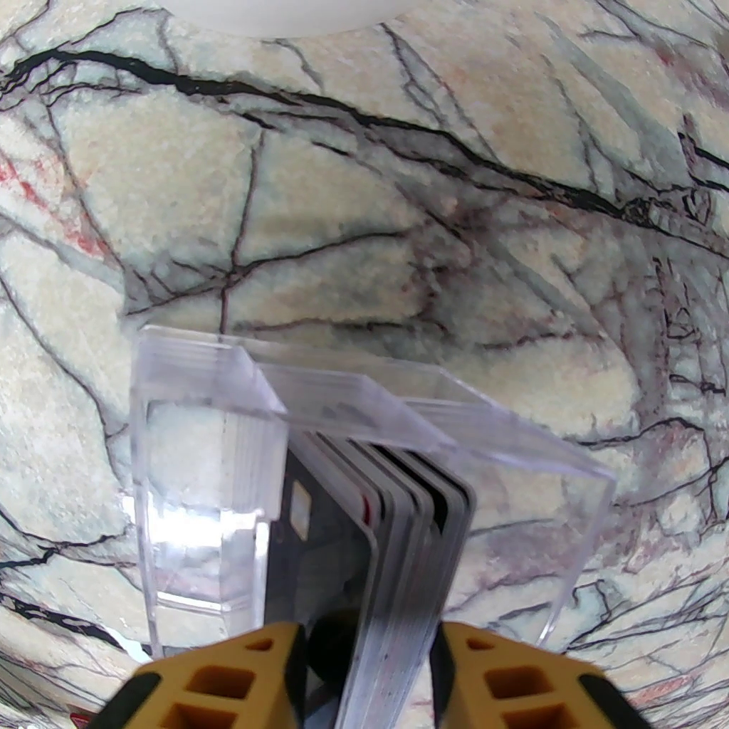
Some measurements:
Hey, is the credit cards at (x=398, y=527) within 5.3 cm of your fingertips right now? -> Yes.
